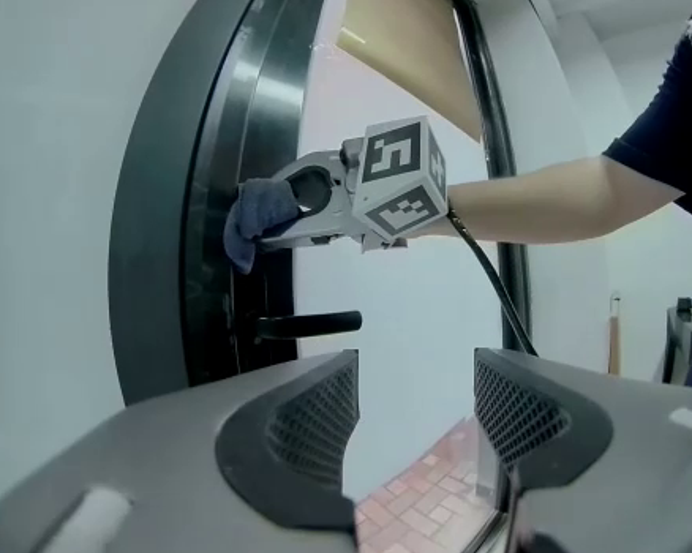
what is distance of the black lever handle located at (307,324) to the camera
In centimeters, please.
26.5 cm.
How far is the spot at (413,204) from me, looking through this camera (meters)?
0.165 m.
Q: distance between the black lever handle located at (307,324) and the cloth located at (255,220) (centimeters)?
12.0 cm.
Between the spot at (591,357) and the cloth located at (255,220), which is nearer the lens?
The cloth located at (255,220).
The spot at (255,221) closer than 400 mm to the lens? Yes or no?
Yes.
